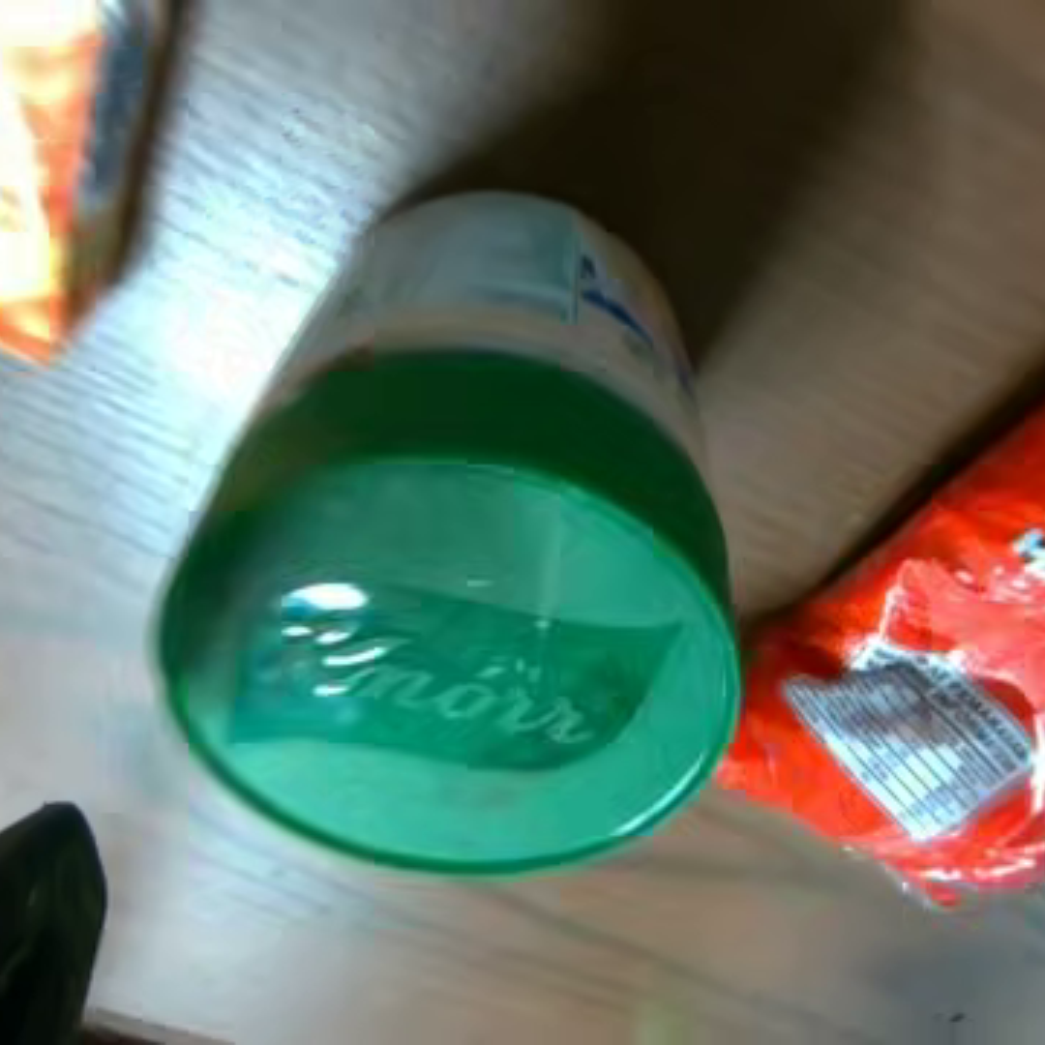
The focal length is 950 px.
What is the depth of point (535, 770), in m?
0.11
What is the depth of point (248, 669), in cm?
10.3
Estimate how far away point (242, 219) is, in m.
0.16
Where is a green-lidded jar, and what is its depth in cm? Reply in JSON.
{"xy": [454, 669], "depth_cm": 10.5}
